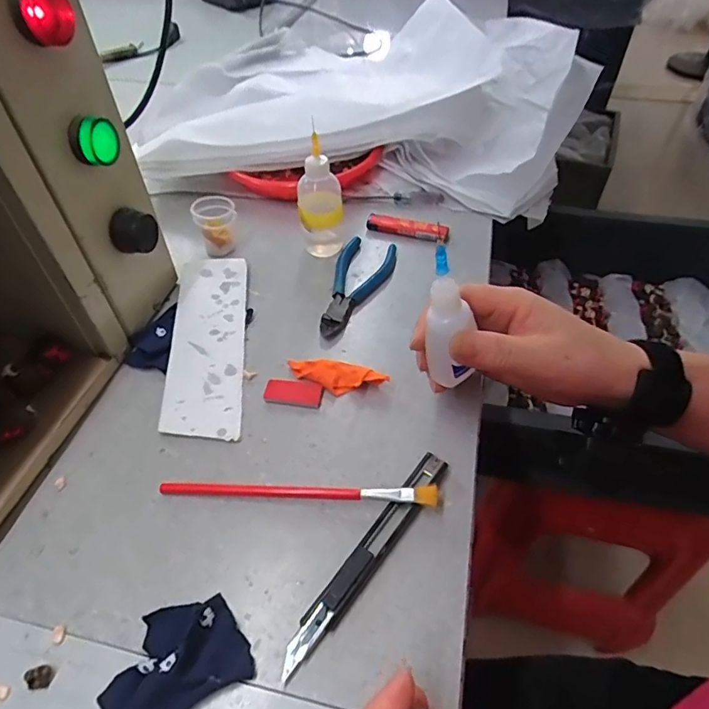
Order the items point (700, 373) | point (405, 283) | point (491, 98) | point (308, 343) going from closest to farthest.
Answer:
point (700, 373) < point (308, 343) < point (405, 283) < point (491, 98)

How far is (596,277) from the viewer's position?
0.77 metres

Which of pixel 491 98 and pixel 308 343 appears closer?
pixel 308 343

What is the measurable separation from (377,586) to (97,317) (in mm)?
257

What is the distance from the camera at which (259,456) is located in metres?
0.32

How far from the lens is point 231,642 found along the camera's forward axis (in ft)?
0.81

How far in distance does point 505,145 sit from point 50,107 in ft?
1.51

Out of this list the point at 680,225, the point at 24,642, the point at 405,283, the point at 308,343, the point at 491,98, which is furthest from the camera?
the point at 680,225

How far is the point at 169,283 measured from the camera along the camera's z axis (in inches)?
16.77

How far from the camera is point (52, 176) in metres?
0.29

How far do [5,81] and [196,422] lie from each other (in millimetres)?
216

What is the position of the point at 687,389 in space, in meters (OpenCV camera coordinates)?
(0.208, 0.022, 0.306)

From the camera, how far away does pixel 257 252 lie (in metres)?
0.47

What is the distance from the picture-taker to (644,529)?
64.4 centimetres

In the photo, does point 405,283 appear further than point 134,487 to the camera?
Yes

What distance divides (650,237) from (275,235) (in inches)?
22.27

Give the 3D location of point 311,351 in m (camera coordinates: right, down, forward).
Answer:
(-0.034, -0.002, 0.384)

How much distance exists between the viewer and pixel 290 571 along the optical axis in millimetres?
271

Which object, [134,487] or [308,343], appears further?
[308,343]

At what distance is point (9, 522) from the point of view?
29.1 cm

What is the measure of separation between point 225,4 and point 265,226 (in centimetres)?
85.3

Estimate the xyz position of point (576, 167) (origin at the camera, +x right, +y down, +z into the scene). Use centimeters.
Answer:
(76.2, -64.1, 168.5)

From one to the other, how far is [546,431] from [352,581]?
287mm
